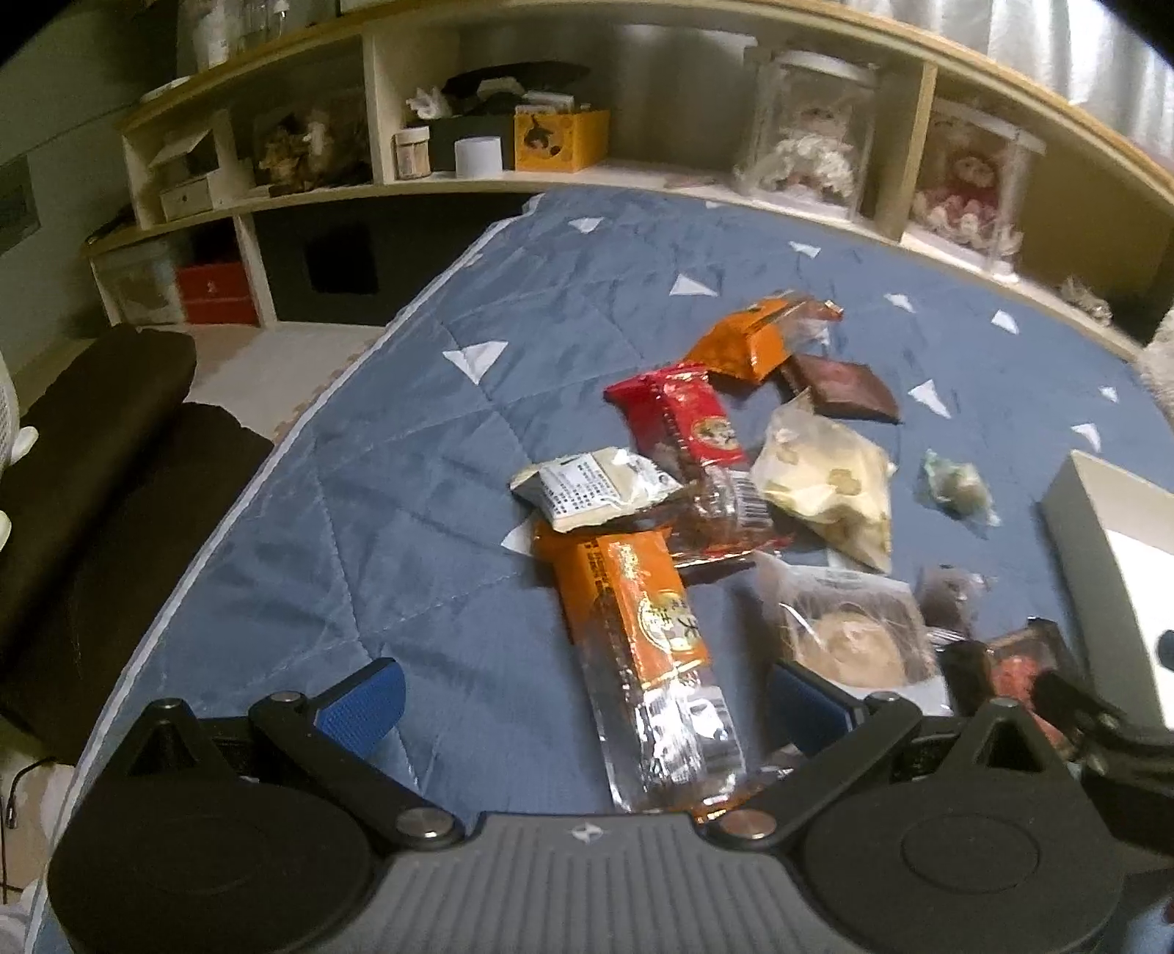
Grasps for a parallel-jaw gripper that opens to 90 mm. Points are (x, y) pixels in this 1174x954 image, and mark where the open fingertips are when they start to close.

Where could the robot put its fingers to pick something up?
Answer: [[734, 306], [824, 358]]

